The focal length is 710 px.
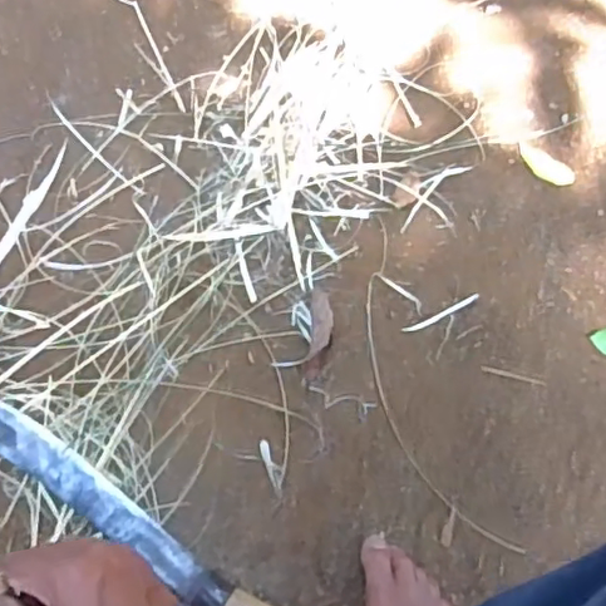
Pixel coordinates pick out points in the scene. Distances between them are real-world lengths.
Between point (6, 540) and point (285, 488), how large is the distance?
274 millimetres

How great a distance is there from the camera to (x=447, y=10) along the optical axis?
1.11m

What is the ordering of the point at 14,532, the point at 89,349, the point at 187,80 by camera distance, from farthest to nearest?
the point at 187,80 > the point at 89,349 > the point at 14,532

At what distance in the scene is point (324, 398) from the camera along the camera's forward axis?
31.87 inches

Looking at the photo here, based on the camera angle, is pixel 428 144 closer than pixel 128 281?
No

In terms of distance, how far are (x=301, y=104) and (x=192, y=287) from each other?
318mm

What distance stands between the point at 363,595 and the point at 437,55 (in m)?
0.74

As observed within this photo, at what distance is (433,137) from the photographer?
38.33 inches

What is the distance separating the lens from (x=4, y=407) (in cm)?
77.0

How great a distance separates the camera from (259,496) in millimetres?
758

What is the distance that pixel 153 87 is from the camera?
978 millimetres

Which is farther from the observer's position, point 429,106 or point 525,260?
point 429,106

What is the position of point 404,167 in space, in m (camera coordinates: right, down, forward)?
(0.136, -0.183, 0.946)

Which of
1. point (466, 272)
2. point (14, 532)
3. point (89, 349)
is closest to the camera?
point (14, 532)

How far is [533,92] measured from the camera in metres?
1.04

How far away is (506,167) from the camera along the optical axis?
3.162 ft

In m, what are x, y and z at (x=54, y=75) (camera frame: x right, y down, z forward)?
(-0.355, -0.322, 0.966)

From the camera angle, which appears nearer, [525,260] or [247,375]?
[247,375]

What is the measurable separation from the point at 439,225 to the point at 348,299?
0.534 feet

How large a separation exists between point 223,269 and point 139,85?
0.33 metres

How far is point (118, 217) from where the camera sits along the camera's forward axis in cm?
87.8

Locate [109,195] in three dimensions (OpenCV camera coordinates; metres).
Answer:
(-0.247, -0.138, 0.890)

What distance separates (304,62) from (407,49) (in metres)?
0.17
